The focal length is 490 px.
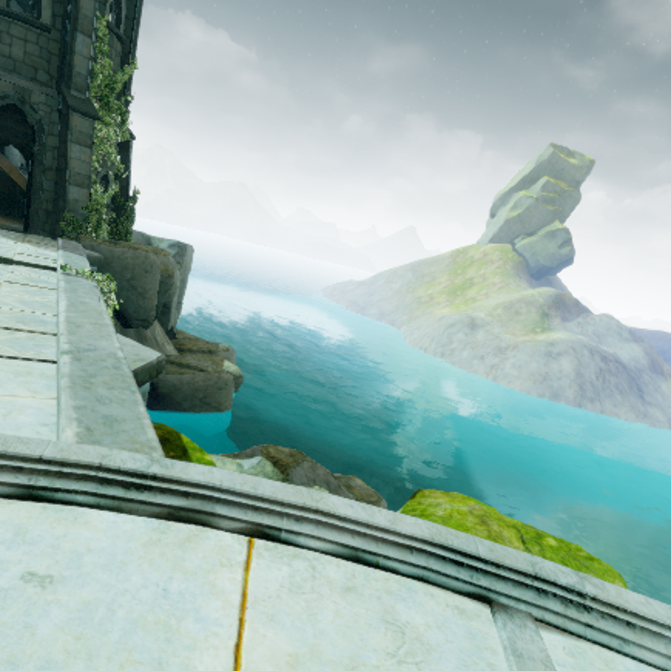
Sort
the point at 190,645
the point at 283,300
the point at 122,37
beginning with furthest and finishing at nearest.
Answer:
the point at 283,300
the point at 122,37
the point at 190,645

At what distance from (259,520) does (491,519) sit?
6.94m

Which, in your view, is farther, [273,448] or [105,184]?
[105,184]

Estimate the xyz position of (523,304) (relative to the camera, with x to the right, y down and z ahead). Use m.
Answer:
(17.21, -2.51, 49.41)

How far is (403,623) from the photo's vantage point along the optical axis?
2498 mm

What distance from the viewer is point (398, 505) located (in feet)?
102

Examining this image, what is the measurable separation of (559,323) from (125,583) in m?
50.0

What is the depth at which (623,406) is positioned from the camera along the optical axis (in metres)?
40.1

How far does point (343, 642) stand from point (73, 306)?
20.1 ft

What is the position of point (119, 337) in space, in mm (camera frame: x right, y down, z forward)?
(-2679, 28, 5847)

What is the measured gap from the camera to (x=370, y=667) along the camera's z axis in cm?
214

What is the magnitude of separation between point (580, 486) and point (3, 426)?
1400 inches

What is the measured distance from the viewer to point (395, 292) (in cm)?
6830

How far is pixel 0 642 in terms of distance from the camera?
166 centimetres

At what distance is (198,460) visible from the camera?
596 centimetres

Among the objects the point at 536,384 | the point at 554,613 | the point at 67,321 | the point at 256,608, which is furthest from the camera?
the point at 536,384

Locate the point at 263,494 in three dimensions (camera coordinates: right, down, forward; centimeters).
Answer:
(-47, 102, 301)

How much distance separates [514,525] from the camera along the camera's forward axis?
877 centimetres

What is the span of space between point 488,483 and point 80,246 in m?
27.0

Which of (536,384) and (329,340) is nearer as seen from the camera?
(536,384)

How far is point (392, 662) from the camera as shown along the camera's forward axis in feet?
7.25

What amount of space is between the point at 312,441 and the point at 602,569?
29422 mm

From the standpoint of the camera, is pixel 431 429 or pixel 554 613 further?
pixel 431 429
